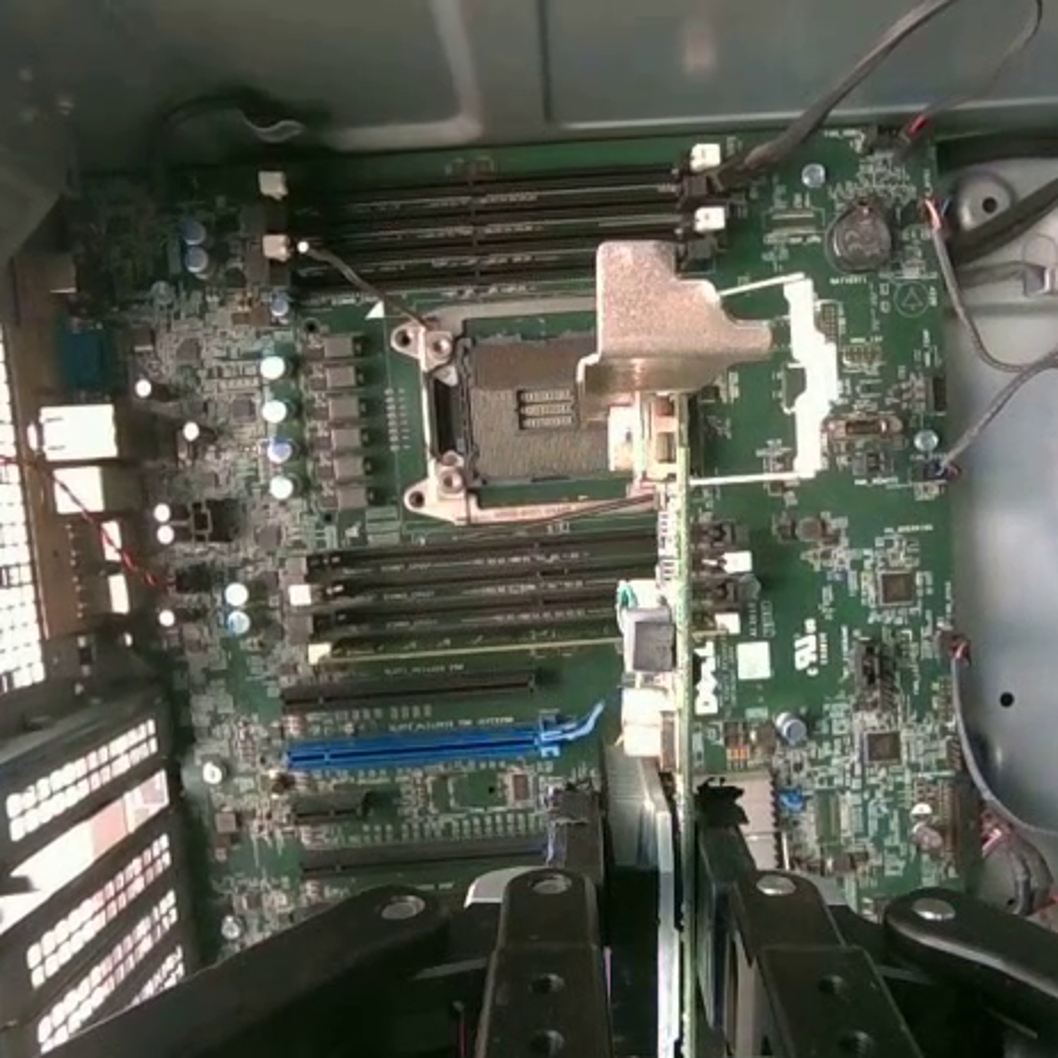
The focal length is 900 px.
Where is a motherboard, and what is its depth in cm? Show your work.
Position in the image: (535, 451)
Edge pixels: (148, 561), (946, 514)
Apparent span = sqrt((946 - 148)**2 + (561 - 514)**2) = 799 px
True span ~ 28.3 cm
Depth = focal length * true span / apparent span = 900 * 28.3 / 799 = 31.9 cm
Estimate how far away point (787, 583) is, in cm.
32.3
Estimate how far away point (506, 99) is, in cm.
27.9
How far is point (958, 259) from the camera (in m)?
0.328
